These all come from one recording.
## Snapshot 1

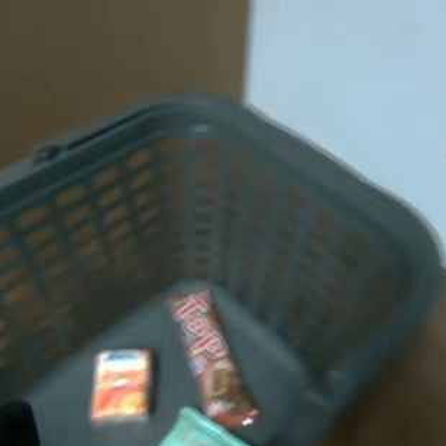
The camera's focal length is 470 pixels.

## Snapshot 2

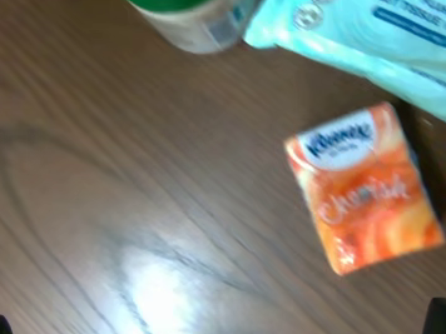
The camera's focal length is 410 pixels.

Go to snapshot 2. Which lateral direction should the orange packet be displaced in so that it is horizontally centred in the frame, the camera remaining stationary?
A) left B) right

A)

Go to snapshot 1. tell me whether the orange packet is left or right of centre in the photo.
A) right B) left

B)

